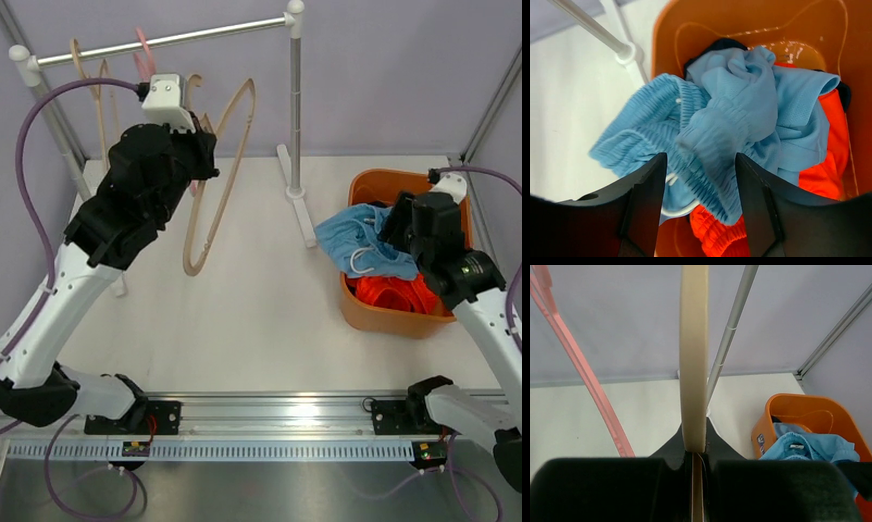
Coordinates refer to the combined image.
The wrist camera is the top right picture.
Question: Is the dark navy shorts located at (718, 44) less than 140 mm from where the fingers end? Reply YES or NO.
Answer: NO

